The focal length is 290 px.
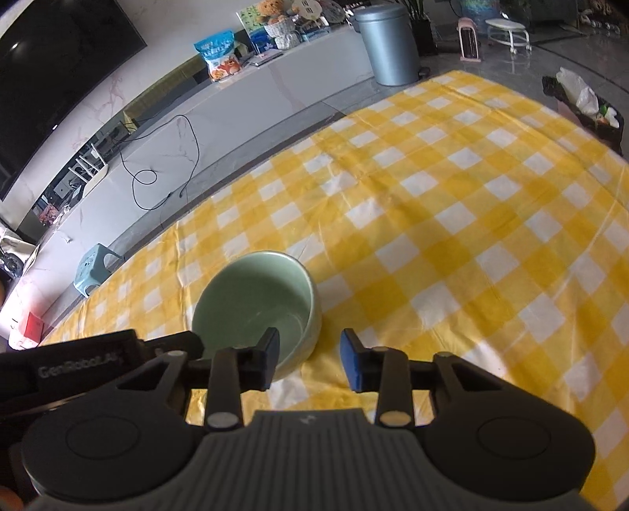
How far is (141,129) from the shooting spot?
3.814 ft

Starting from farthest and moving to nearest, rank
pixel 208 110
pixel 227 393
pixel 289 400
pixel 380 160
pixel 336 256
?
pixel 208 110 > pixel 380 160 > pixel 336 256 > pixel 289 400 > pixel 227 393

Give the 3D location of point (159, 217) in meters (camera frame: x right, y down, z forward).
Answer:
(-0.679, -0.215, 1.194)

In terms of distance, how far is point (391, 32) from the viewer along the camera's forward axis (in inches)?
35.03

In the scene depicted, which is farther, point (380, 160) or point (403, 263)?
point (380, 160)

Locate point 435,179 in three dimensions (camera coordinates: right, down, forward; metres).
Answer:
(0.117, -0.080, 0.250)

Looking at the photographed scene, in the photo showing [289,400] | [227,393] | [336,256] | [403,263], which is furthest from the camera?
[336,256]

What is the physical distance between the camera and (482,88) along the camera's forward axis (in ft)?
1.003

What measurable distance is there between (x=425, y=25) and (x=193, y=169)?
1395 mm

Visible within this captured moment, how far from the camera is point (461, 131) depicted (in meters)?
0.273

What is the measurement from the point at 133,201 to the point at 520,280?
1.437m

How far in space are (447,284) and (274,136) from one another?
1.170 m

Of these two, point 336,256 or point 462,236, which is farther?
point 336,256

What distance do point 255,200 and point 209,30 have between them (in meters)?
1.271

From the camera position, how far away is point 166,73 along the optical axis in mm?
1050

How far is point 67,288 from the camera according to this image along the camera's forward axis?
1.280 m

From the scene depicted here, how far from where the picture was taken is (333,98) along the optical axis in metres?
1.215

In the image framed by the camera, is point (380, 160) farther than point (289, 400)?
Yes

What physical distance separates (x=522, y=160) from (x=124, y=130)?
1.561m

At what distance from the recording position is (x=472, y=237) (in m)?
0.206

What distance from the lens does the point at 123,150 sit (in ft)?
3.659

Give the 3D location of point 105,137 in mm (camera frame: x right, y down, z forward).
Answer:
(-1019, -639, 1110)

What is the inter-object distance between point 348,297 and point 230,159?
117.3cm
